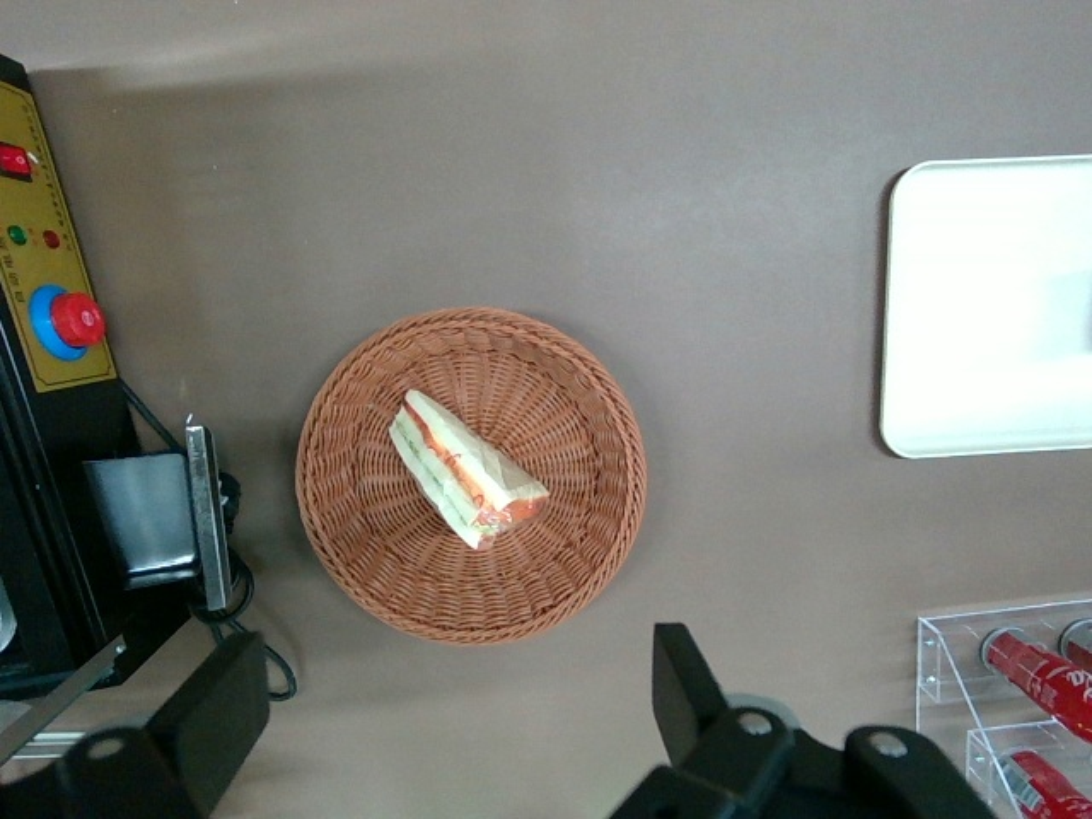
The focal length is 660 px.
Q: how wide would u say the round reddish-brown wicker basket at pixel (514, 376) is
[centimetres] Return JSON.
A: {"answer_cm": 29}
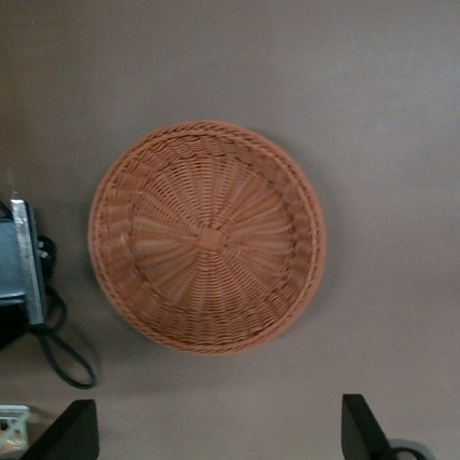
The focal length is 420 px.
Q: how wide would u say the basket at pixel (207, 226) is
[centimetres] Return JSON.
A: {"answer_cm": 29}
